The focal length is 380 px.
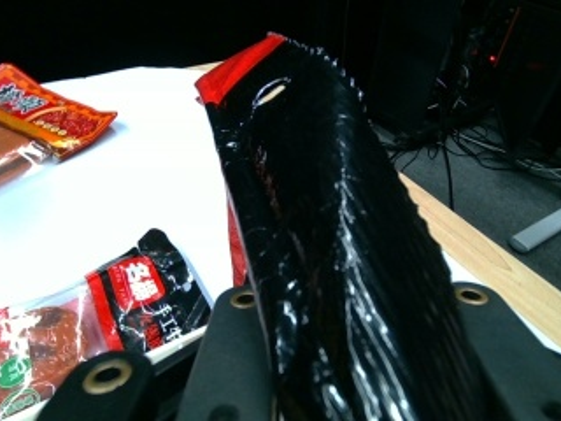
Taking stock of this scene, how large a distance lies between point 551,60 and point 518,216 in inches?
22.08

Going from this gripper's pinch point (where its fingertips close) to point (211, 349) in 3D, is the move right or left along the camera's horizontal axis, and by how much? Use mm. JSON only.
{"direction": "left", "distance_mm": 28}

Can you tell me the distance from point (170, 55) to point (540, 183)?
153.6 cm

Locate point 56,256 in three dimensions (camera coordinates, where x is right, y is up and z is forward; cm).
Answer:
(-17.6, -3.7, 31.1)

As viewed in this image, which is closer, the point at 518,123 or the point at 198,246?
the point at 198,246

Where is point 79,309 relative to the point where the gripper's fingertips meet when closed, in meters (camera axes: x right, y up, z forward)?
(-0.147, -0.058, 0.146)

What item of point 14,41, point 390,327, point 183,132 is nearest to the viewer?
point 390,327

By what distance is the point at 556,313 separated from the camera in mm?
304

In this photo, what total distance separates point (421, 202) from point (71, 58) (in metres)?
1.036

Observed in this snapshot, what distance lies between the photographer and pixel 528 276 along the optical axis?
33.4cm

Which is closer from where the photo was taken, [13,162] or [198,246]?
[198,246]

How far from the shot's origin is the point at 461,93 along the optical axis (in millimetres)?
1684

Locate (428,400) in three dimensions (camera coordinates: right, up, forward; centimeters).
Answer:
(2.0, -2.6, 5.0)

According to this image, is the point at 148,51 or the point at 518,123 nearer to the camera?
the point at 148,51

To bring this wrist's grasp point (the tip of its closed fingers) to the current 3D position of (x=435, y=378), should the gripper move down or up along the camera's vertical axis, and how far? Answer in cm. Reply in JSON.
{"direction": "down", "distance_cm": 1.7}

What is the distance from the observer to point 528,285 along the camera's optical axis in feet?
1.066

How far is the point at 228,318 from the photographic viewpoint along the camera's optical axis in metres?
0.079

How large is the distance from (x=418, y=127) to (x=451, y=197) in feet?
1.117

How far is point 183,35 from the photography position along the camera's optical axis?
4.177ft

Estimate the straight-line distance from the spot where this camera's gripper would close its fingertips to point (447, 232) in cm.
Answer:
29.8

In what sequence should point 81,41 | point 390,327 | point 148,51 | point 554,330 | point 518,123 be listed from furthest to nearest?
point 518,123 > point 148,51 > point 81,41 > point 554,330 > point 390,327

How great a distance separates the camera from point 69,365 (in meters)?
0.230

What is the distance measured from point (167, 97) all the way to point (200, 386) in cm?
50.5

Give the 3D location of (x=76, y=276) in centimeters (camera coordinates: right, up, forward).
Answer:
(-15.5, -5.0, 29.9)

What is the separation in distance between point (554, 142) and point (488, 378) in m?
2.087

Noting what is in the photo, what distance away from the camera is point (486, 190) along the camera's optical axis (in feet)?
4.863

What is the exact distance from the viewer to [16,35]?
92.2 cm
